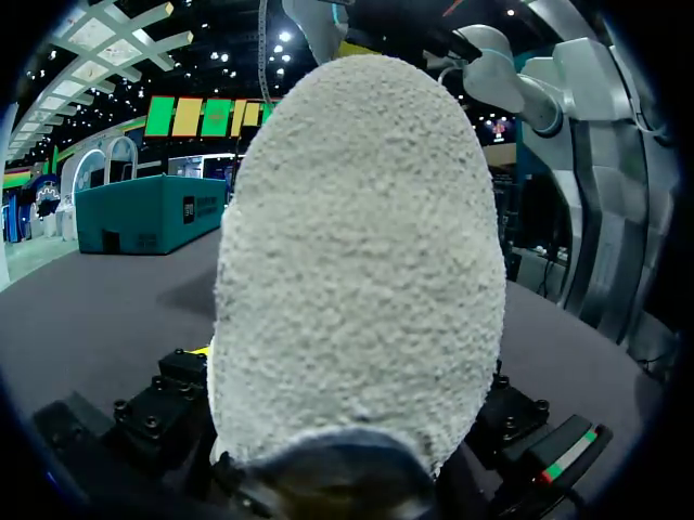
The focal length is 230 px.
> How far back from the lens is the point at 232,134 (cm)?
415.2 centimeters
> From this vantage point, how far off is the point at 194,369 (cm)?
5.8 centimeters
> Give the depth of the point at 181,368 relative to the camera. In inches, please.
2.2 inches
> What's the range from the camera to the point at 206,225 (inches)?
19.8 inches
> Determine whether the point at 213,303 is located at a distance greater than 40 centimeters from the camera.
no
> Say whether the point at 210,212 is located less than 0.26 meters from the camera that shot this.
no
